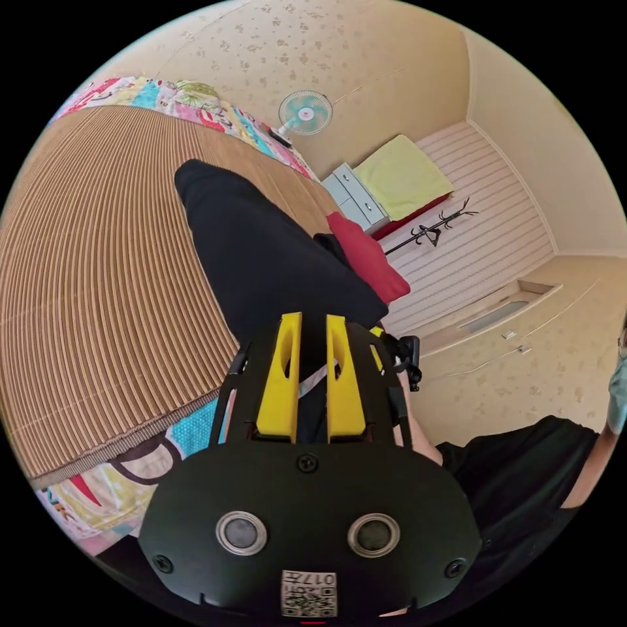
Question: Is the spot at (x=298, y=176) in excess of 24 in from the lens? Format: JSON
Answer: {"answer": true}

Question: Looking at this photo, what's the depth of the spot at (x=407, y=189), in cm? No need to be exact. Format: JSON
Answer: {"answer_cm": 210}

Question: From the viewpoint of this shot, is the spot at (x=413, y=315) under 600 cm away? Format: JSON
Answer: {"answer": true}

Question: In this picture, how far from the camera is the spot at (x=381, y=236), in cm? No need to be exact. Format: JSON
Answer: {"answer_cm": 276}

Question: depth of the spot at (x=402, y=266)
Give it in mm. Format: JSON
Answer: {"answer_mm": 2806}

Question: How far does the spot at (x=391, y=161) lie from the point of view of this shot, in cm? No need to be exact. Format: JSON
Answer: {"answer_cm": 203}

